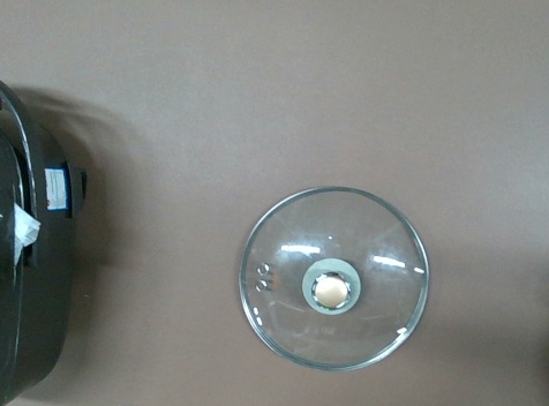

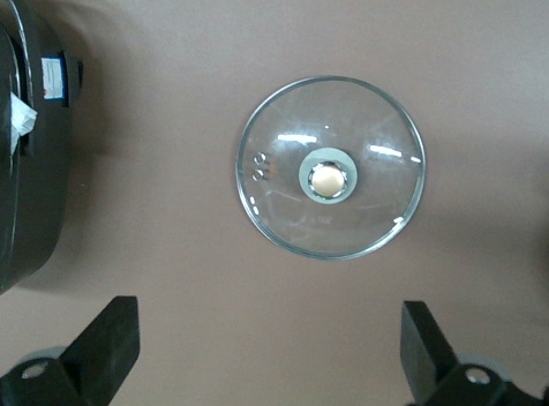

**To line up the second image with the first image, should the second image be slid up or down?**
down

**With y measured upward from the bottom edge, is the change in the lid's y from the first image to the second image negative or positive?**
positive

